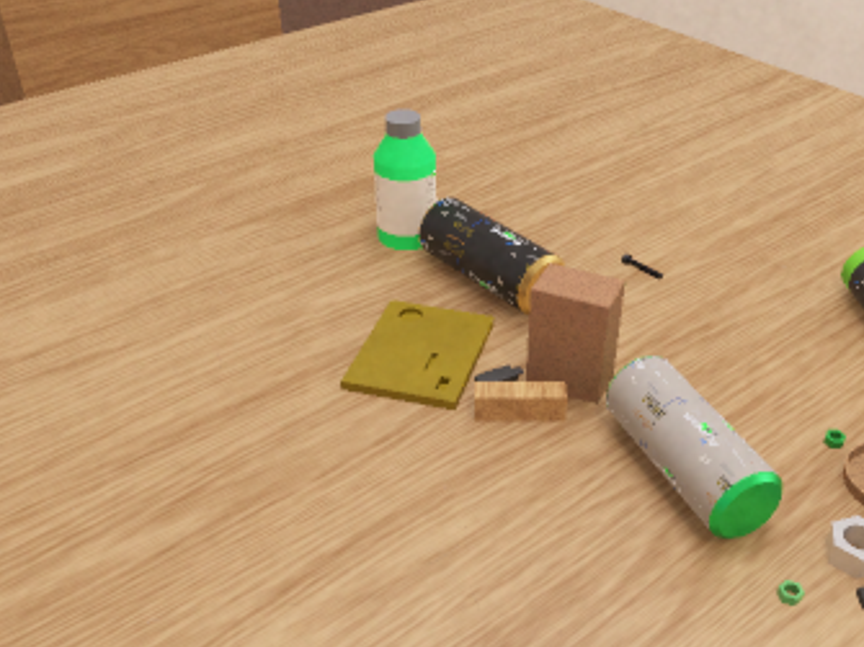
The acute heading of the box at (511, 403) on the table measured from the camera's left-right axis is 1 deg.
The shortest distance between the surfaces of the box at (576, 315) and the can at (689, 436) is 1.7 centimetres.
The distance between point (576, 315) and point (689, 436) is 12.0 centimetres.
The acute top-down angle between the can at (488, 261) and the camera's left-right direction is 51 deg.
